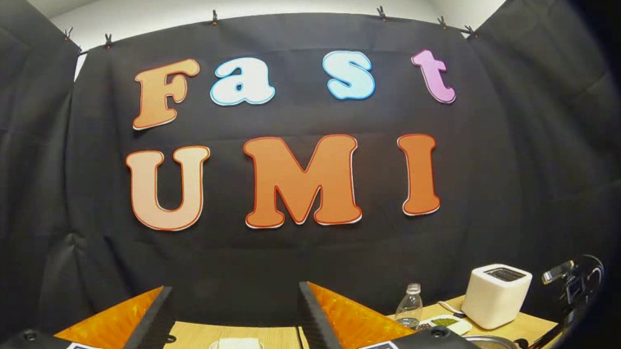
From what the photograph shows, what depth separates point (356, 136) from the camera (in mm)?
850

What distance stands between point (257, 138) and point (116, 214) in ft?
2.078

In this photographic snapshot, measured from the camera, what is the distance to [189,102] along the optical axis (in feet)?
2.841

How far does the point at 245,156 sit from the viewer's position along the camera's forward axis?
83.0cm

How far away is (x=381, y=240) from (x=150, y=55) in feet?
4.240

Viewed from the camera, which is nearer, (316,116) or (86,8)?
(316,116)

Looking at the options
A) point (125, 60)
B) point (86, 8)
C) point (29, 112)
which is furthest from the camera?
point (86, 8)

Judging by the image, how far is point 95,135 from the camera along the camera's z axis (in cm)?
81.7

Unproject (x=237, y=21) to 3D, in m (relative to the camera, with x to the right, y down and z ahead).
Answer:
(-0.279, -0.810, 0.991)

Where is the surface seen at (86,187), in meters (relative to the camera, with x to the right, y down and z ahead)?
(-0.875, 0.066, 0.759)

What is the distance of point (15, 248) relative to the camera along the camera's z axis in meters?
0.377

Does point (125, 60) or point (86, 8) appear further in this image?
point (86, 8)

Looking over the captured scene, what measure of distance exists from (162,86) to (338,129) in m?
0.717

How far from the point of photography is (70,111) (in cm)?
81.4

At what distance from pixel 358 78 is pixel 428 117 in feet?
0.986

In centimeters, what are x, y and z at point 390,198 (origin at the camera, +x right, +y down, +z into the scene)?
(26.2, 8.6, 81.1)

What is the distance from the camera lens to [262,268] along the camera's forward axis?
77.7 centimetres

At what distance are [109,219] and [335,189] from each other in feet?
2.774

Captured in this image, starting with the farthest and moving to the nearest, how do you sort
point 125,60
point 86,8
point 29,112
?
point 86,8 > point 125,60 > point 29,112

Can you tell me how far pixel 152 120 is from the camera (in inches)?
33.22

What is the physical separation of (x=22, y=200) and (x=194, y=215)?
2.112 ft

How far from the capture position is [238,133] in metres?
0.844
